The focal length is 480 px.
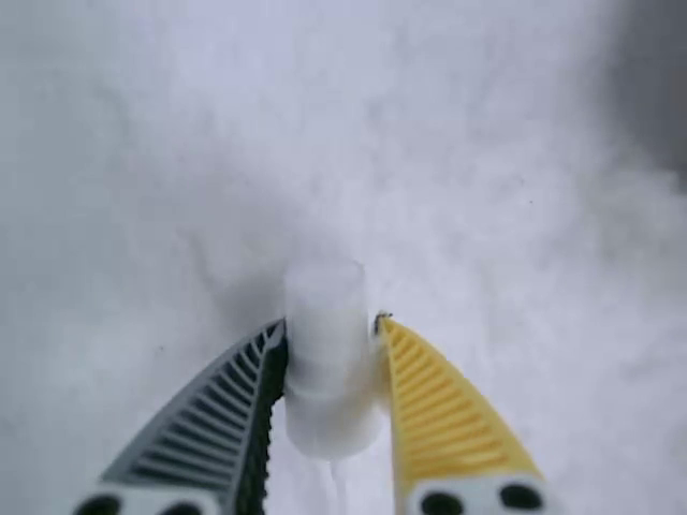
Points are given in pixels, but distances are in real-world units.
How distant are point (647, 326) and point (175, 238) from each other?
15.1 centimetres

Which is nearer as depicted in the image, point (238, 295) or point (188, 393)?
point (188, 393)

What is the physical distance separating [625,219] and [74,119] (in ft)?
0.564

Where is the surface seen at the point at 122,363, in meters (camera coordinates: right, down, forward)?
(-0.073, 0.035, 0.160)

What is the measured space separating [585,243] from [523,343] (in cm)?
3.7

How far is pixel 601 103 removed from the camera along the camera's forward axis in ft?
0.472

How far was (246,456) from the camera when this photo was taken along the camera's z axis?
0.270 feet

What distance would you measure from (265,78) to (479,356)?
0.109 meters

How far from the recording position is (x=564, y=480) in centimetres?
15.9

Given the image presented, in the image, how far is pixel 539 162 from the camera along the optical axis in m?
0.147

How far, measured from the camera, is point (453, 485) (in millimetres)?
75

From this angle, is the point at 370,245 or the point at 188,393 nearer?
the point at 188,393

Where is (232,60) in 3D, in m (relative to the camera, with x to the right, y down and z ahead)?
(-0.034, -0.059, 0.146)

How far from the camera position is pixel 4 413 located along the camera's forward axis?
16.4 cm

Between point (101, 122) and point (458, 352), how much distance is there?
5.24 inches

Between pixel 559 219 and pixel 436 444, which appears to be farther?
pixel 559 219

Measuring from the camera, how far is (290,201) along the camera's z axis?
0.151m

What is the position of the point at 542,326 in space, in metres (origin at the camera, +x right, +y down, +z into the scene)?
(0.062, 0.022, 0.153)

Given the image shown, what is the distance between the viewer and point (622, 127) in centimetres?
14.5

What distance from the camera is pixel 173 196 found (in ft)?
0.499

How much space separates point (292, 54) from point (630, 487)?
0.576 feet
